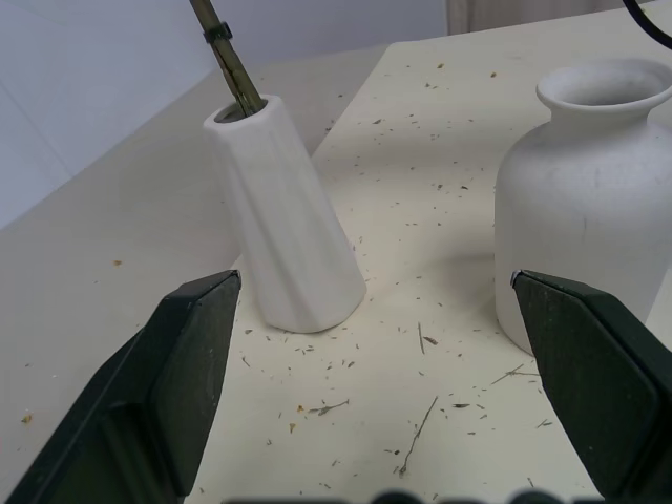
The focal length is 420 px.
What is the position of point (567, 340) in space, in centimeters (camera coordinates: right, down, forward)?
(4.5, 1.7, 8.0)

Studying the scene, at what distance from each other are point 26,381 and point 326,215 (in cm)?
22.6

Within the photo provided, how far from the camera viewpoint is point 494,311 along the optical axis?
22.2 centimetres

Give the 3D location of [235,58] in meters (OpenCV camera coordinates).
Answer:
(-0.045, -0.088, 0.184)

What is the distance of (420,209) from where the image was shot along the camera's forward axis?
29.9cm

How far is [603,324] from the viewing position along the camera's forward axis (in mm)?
71

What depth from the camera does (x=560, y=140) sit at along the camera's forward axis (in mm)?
149

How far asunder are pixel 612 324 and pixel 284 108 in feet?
0.530

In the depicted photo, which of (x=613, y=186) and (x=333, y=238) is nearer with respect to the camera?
(x=613, y=186)

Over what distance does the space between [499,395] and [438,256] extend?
97 mm

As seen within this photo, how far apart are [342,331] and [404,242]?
7.9cm

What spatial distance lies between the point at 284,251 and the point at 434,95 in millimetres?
309

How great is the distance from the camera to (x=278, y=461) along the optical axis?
0.190 m

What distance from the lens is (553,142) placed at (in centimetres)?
15.2

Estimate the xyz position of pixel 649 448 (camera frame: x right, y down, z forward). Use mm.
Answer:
(47, 29, 61)

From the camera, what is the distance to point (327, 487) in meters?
0.177

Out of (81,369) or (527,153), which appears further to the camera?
(81,369)

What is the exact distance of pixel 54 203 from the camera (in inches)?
18.52

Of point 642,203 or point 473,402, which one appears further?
point 473,402

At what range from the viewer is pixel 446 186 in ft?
1.021

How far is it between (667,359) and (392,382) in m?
0.153

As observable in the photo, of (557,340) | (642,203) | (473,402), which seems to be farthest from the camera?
(473,402)

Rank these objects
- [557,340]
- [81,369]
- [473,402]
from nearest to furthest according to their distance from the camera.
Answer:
[557,340] < [473,402] < [81,369]
